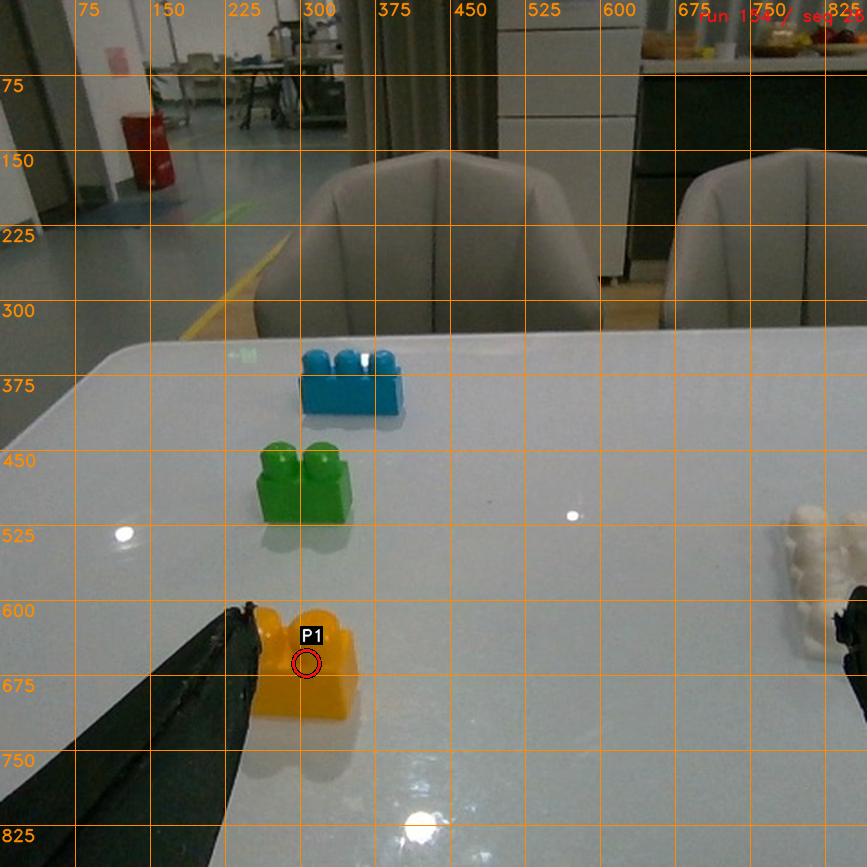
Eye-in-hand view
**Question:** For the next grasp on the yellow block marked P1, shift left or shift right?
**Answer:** Left.

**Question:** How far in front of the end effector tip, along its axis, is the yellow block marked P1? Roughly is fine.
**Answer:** 19 cm.

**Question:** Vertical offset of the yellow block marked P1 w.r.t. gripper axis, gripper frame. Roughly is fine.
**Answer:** 22 cm down.

